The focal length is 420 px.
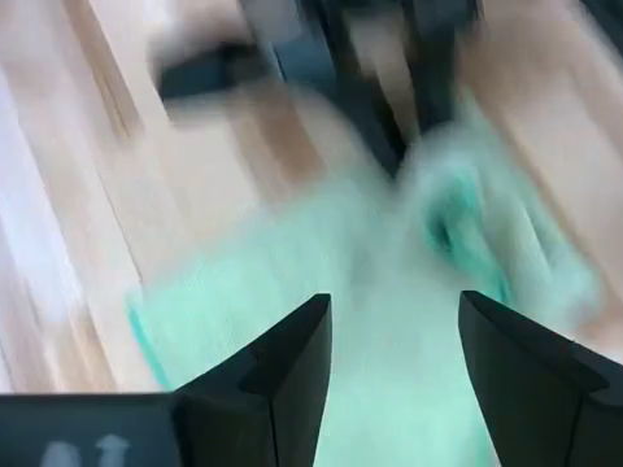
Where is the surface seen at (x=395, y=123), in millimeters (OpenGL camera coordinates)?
(37, 48, -183)

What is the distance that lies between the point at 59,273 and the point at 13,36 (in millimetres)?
178

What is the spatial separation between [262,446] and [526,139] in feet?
0.602

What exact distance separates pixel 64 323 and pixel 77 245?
5.0cm

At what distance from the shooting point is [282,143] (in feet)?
0.769

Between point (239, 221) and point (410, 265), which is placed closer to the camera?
point (410, 265)

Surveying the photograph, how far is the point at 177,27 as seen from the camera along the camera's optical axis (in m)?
0.270

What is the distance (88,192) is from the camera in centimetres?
28.5

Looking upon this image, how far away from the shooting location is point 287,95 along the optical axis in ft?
0.774

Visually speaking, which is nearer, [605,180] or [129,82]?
[605,180]

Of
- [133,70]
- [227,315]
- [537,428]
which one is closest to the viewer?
[537,428]

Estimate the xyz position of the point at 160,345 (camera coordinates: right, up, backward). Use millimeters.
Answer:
(-87, -65, -253)

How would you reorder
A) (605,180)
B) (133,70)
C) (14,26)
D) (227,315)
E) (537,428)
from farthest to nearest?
(14,26) → (133,70) → (227,315) → (605,180) → (537,428)

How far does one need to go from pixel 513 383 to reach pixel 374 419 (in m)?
0.144

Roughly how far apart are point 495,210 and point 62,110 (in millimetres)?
284

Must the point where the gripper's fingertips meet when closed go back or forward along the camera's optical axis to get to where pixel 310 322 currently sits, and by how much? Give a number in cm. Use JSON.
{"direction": "back", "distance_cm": 2.2}

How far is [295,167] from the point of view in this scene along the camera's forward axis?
23.0cm

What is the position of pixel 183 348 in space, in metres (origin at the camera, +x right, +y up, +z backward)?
(-0.072, -0.066, -0.247)

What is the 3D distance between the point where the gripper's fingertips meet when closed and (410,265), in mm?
98

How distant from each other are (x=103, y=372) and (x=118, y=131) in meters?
0.150

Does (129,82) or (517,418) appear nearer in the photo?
(517,418)

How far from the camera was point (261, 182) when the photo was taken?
9.33 inches

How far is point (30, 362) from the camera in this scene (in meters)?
0.291

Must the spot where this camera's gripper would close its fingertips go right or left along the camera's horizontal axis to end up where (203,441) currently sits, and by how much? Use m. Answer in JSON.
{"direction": "left", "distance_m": 0.031}

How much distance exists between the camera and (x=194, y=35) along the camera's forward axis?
0.264 m

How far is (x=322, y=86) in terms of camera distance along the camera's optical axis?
0.560 feet

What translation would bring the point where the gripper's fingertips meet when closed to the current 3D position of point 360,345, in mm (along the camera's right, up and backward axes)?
(3, -36, -100)
